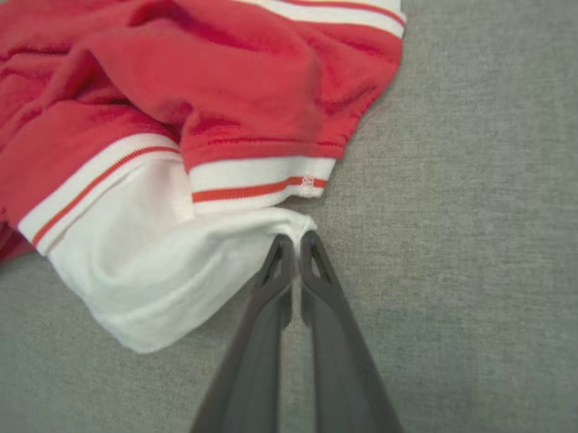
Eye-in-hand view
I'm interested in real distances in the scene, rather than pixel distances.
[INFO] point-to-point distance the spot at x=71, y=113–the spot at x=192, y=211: 7.4 centimeters
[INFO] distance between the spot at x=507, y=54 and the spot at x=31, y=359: 30.4 centimeters
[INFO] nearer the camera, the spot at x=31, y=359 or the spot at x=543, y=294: the spot at x=543, y=294
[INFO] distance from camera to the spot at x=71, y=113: 12.7 centimeters
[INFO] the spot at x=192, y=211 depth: 11.7 centimeters
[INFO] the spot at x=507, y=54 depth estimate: 12.9 centimeters
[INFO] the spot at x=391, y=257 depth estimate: 12.4 centimeters
